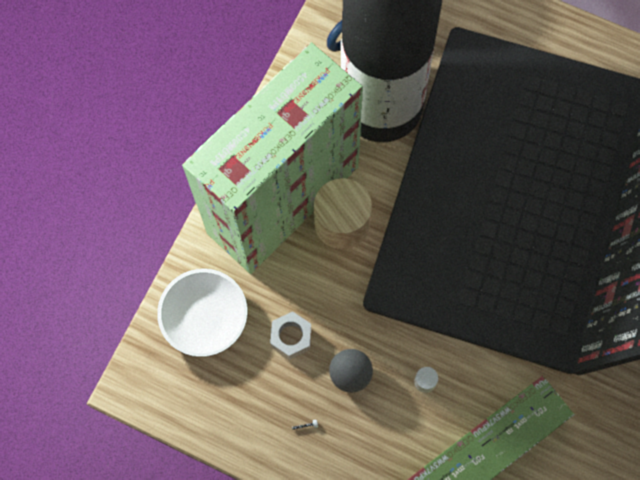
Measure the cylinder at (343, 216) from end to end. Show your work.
True span ≈ 7.2 cm
Edge pixels: (343, 179), (343, 248)
Apparent span = 248 − 179 = 69 px
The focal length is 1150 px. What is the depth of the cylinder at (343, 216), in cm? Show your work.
Distance from the camera = focal length × true span / apparent span = 1150 × 7.2 / 69 = 120.0 cm
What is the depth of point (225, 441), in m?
1.128
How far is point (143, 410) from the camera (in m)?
1.138
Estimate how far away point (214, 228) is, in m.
1.126
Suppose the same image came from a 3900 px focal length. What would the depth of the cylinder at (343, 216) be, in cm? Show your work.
Distance from the camera = focal length × true span / apparent span = 3900 × 7.2 / 69 = 407.0 cm
